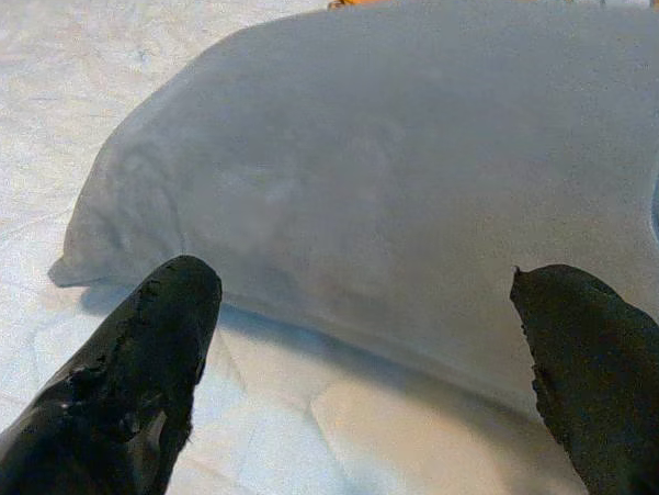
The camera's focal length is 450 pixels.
- farther one between point (211, 491) and point (449, 249): point (211, 491)
- estimated depth of point (343, 242): 19 cm
- point (88, 224) camera depth: 26 cm
- point (135, 156) distance to camera: 23 cm
